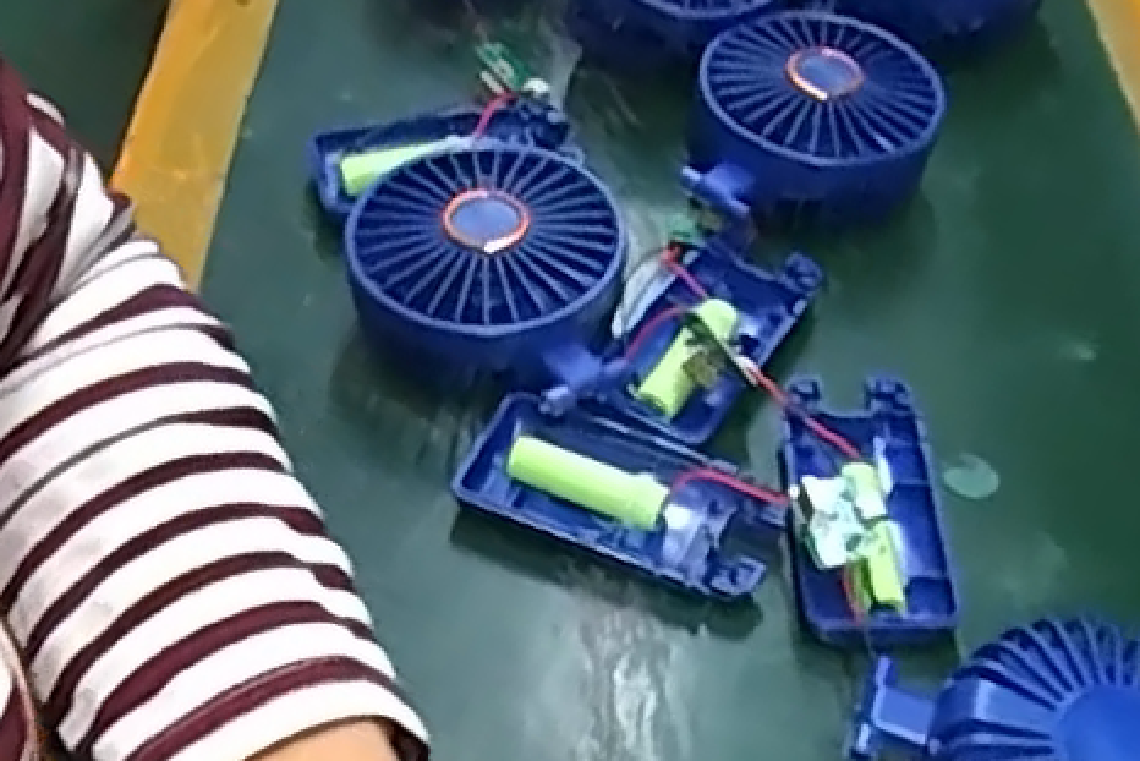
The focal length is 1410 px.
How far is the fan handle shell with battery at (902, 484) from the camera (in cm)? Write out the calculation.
Edge pixels: (870, 378), (897, 647)
Real size ≈ 7.9 cm
Size in the image = sqrt((897 - 870)^2 + (647 - 378)^2) = 270 px
Depth = focal length * real size / size in the image = 1410 * 7.9 / 270 = 41.3 cm
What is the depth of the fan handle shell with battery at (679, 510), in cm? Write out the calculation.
Edge pixels: (474, 438), (775, 557)
Real size ≈ 9.6 cm
Size in the image = sqrt((775 - 474)^2 + (557 - 438)^2) = 324 px
Depth = focal length * real size / size in the image = 1410 * 9.6 / 324 = 41.8 cm
